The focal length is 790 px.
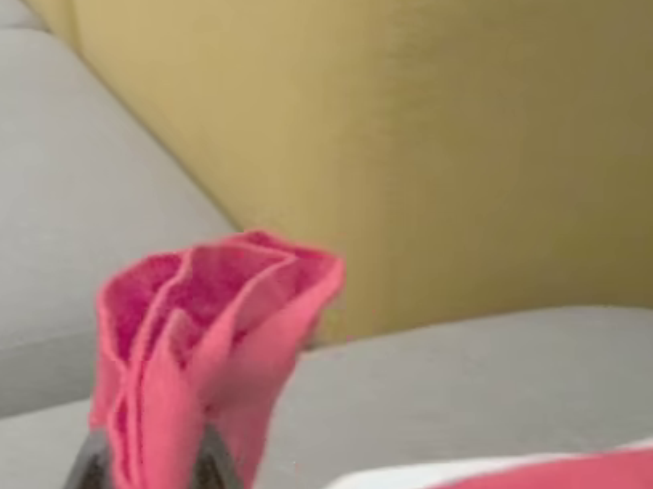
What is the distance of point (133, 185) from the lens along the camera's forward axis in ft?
2.197

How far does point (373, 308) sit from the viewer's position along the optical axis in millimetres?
549

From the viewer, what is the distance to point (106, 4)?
113.0cm

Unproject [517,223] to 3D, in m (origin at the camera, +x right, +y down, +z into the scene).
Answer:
(0.113, -0.010, 0.530)

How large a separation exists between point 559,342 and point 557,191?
0.124 meters

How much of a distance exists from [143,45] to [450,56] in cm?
56.1

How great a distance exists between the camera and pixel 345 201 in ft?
1.762

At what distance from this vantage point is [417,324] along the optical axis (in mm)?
547

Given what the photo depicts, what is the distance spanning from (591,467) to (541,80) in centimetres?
29.0

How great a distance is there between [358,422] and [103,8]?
972 millimetres

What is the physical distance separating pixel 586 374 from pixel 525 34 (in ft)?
0.630

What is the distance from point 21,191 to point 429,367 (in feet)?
1.308

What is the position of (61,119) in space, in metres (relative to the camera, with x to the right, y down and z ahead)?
(-0.278, -0.136, 0.834)

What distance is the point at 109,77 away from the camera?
1181mm

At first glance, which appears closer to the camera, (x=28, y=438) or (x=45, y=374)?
(x=28, y=438)

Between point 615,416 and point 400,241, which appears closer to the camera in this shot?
point 615,416

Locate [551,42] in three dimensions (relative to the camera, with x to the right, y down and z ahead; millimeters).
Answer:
(117, -106, 489)

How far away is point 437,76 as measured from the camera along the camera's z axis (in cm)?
48.5

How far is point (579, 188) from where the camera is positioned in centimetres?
53.5

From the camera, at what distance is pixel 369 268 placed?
541mm
